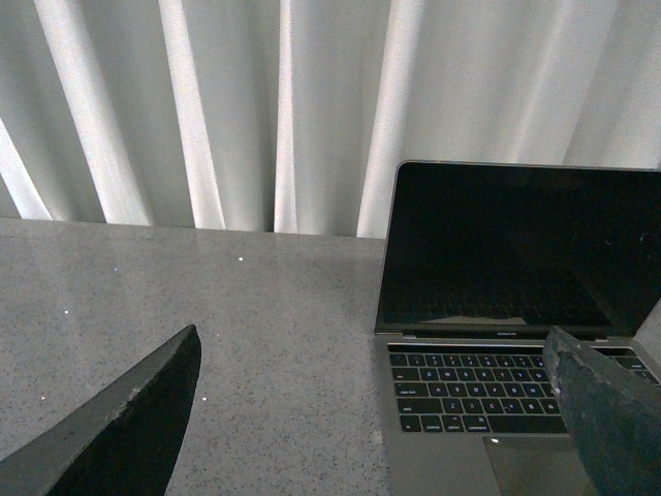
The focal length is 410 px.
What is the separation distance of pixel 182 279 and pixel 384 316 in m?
0.275

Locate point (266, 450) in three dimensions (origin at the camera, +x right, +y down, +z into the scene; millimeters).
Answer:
(-53, 165, 346)

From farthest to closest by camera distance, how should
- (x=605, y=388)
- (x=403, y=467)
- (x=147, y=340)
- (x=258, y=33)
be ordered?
(x=258, y=33) → (x=147, y=340) → (x=403, y=467) → (x=605, y=388)

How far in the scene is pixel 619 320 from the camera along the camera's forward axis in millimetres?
460

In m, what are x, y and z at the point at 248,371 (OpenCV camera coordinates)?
(-0.083, 0.119, 0.417)

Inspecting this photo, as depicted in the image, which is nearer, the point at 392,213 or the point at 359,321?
the point at 392,213

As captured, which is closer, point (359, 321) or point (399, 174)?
point (399, 174)

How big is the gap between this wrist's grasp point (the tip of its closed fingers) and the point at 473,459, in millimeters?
304

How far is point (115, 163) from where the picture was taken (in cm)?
59.5

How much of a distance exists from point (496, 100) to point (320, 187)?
0.272 metres

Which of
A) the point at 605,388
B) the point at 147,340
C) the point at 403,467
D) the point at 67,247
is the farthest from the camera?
the point at 67,247

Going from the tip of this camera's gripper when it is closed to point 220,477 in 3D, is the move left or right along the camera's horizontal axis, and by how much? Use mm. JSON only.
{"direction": "left", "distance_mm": 96}

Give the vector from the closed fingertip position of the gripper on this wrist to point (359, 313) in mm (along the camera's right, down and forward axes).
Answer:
(27, 51, 402)

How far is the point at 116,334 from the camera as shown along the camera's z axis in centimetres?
45.3

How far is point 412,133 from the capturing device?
576 mm

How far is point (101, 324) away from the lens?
0.464 metres

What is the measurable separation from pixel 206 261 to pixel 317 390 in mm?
270

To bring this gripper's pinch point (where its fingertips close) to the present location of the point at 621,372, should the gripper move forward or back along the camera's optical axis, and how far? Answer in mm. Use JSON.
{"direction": "back", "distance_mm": 21}

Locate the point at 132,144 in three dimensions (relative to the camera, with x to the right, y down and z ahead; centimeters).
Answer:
(-28.9, -16.1, 59.9)

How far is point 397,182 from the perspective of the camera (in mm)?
354

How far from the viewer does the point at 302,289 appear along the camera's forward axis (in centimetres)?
53.7

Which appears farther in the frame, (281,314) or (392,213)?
(281,314)

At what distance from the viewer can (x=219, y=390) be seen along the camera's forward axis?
395mm

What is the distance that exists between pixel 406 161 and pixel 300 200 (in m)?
0.292

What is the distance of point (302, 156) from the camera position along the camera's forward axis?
56.9cm

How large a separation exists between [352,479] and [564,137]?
509 millimetres
